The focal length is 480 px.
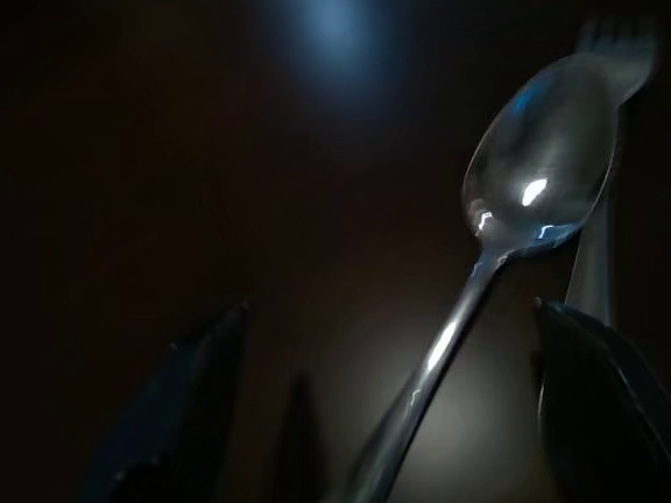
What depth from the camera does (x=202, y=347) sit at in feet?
0.275

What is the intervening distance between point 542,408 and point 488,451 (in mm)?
17

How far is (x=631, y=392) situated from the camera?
2.75 inches

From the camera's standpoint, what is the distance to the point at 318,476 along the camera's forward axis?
11.8 centimetres

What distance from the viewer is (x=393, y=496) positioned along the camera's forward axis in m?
0.114

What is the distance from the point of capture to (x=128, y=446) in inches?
2.58

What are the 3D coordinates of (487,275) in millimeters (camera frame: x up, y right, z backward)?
(-7, 42, -132)

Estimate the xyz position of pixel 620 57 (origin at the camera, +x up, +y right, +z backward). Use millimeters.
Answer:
(62, 91, -151)

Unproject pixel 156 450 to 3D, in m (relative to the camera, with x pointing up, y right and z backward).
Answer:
(-0.027, -0.024, -0.064)

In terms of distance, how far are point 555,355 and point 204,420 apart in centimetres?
6.8

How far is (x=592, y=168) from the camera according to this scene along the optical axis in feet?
0.403

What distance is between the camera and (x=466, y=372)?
0.405ft

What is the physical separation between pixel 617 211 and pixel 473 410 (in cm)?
7.0

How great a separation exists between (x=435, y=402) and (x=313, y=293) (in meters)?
0.048

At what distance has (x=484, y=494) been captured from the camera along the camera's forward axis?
0.358 ft

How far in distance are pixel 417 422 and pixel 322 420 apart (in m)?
0.025

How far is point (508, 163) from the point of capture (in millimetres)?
126

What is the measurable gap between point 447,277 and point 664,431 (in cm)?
7.5
